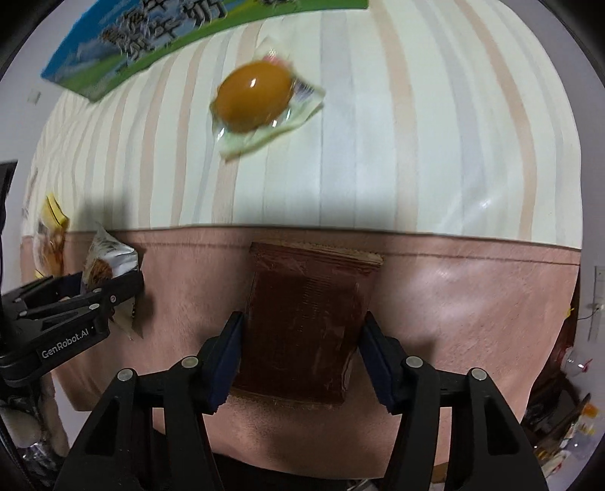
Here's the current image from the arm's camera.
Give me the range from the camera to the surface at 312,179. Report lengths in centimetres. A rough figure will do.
Its depth is about 13 cm.
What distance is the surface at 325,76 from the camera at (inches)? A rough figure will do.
It's 5 in away.
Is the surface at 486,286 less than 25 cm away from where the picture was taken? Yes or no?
yes
